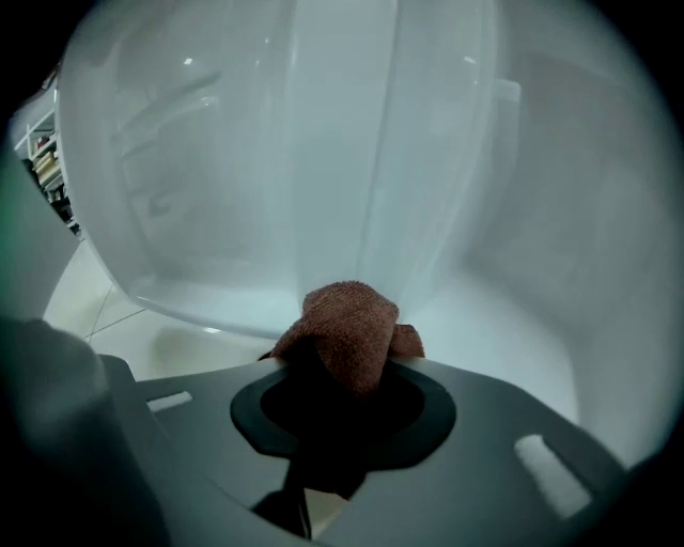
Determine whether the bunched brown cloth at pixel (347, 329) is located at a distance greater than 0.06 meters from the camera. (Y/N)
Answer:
Y
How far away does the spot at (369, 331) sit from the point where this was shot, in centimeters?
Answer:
The depth is 8.5 centimeters.
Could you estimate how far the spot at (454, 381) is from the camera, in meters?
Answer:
I'd say 0.054 meters.
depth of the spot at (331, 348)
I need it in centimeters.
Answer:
8.0 centimeters.
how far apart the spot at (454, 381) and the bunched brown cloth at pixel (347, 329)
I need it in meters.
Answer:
Looks like 0.058 meters.
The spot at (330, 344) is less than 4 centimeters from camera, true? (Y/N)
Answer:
N
